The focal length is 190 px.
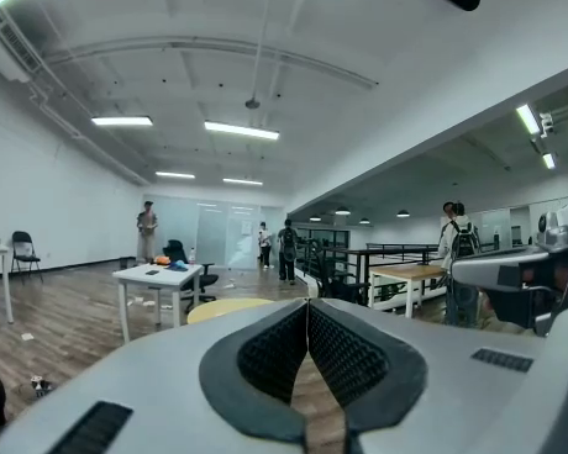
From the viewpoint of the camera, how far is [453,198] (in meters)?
5.00

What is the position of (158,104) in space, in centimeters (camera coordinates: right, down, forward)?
(-273.3, -250.5, 312.4)

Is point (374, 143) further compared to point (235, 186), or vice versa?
point (235, 186)

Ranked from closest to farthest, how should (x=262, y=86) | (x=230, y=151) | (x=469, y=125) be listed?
(x=469, y=125) < (x=262, y=86) < (x=230, y=151)

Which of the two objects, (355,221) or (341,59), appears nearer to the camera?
(341,59)

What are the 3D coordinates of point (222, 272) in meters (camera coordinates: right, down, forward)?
(-1.904, 1.411, 5.723)

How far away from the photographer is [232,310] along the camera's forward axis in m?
1.12

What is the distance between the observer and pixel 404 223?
6.75 metres

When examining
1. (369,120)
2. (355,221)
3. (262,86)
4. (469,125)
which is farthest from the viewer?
(355,221)

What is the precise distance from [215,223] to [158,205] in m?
2.08

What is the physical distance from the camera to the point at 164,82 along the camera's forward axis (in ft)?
8.28

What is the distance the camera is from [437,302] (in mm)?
2677

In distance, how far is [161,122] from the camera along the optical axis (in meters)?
3.85

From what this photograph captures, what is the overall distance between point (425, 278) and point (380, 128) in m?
2.04

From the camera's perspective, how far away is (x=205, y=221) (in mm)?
6115

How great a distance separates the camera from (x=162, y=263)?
1.97 m

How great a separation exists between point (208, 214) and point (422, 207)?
7919 mm

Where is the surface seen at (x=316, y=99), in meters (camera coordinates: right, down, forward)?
(0.559, -2.344, 2.920)

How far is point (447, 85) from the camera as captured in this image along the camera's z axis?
1.07 metres

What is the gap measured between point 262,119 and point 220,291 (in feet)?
12.46

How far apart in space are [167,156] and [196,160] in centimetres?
113.5

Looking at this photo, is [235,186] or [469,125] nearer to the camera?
[469,125]

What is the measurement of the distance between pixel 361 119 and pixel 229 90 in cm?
240.8
